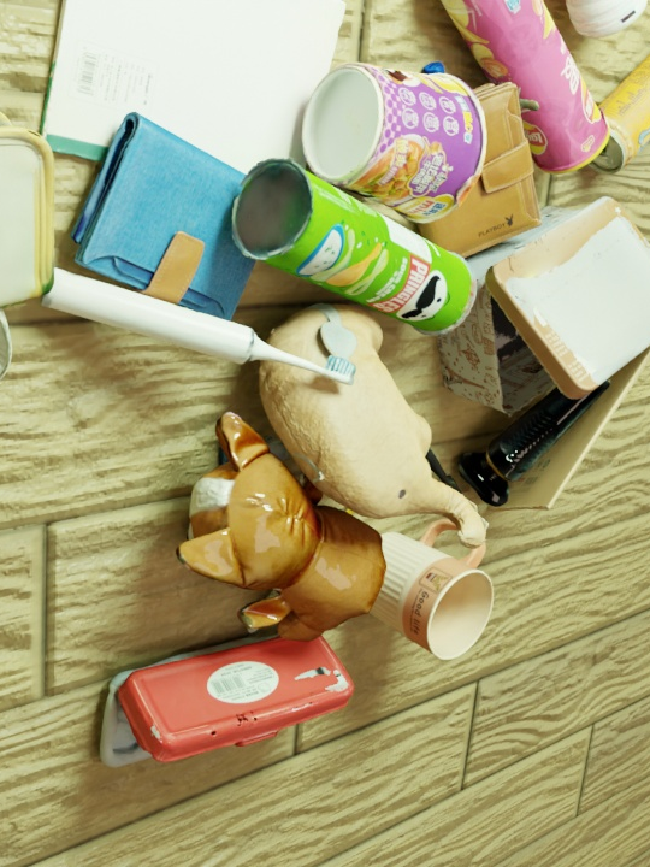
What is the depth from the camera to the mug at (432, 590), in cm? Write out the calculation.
Edge pixels: (439, 521), (439, 659)
Real size parallel to the image plane ≈ 12.5 cm
Size in pixels = 659 − 521 = 138 px
Focal length ≈ 1100 px
Distance from the camera = focal length × real size ÷ size in pixels = 1100 × 12.5 ÷ 138 = 99.6 cm
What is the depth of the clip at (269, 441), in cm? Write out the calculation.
Edge pixels: (216, 454), (288, 452)
Real size parallel to the image plane ≈ 5.6 cm
Size in pixels = √((288 − 216)² + (454 − 452)²) = 72 px
Distance from the camera = focal length × real size ÷ size in pixels = 1100 × 5.6 ÷ 72 = 85.6 cm
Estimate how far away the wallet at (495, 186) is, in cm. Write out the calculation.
Edge pixels: (515, 86), (447, 249)
Real size parallel to the image plane ≈ 14.7 cm
Size in pixels = √((515 − 447)² + (249 − 86)²) = 177 px
Distance from the camera = focal length × real size ÷ size in pixels = 1100 × 14.7 ÷ 177 = 91.4 cm
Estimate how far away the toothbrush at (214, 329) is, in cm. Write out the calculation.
Edge pixels: (49, 287), (351, 379)
Real size parallel to the image plane ≈ 21.4 cm
Size in pixels = √((351 − 49)² + (379 − 287)²) = 316 px
Distance from the camera = focal length × real size ÷ size in pixels = 1100 × 21.4 ÷ 316 = 74.5 cm
